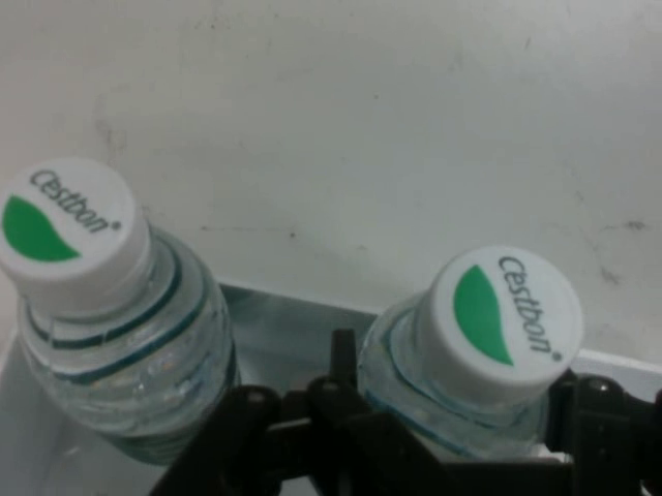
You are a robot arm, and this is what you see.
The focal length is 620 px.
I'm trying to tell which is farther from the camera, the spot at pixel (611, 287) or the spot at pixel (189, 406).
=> The spot at pixel (611, 287)
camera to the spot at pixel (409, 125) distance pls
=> Approximately 37.9 cm
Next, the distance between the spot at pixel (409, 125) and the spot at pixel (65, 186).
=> Approximately 27.4 cm
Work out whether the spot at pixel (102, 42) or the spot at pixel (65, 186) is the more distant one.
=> The spot at pixel (102, 42)
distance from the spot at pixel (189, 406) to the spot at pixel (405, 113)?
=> Approximately 24.8 cm
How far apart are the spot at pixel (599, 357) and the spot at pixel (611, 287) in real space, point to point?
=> Approximately 9.8 cm
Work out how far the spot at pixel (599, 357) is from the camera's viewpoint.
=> Approximately 25.2 cm
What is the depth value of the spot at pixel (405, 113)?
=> Approximately 38.3 cm
